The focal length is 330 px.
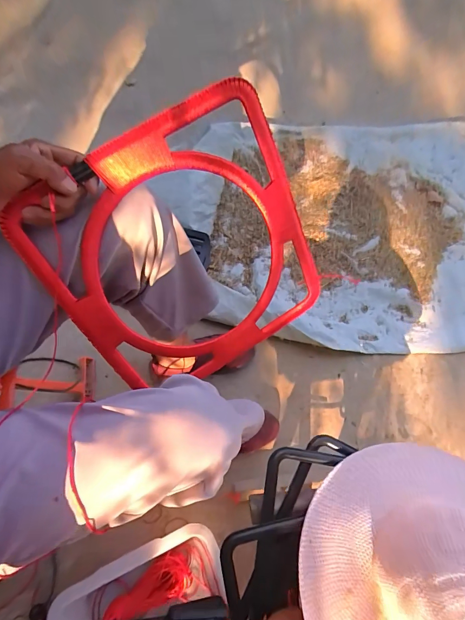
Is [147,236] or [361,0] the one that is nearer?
[147,236]

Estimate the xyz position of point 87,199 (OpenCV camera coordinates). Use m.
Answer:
(-0.171, -0.128, 0.395)

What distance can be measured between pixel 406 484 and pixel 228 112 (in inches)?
43.09

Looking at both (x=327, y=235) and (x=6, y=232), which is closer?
(x=6, y=232)

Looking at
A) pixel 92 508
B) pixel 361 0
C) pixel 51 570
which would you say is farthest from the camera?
pixel 361 0

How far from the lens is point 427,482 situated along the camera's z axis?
0.43 meters

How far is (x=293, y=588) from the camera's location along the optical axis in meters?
0.42

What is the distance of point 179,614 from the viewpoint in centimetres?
34.8

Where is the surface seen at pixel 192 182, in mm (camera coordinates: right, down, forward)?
(-111, -349, 942)

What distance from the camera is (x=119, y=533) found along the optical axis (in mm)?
654

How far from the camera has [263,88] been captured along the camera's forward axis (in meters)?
1.33

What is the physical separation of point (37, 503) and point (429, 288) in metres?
0.98

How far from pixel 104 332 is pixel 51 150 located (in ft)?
0.71

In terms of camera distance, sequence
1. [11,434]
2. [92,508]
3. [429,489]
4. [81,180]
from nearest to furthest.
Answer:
[92,508] < [11,434] < [81,180] < [429,489]

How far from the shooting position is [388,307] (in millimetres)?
889

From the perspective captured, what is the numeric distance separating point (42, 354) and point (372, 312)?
840mm

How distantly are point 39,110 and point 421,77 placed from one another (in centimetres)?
141.3

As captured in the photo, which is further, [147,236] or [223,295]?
[223,295]

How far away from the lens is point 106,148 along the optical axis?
375 millimetres

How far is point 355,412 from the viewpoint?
784mm

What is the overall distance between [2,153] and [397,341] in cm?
85.8

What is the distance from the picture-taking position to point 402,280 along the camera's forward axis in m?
0.92

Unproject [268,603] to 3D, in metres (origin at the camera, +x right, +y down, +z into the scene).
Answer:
(0.046, 0.377, 0.406)
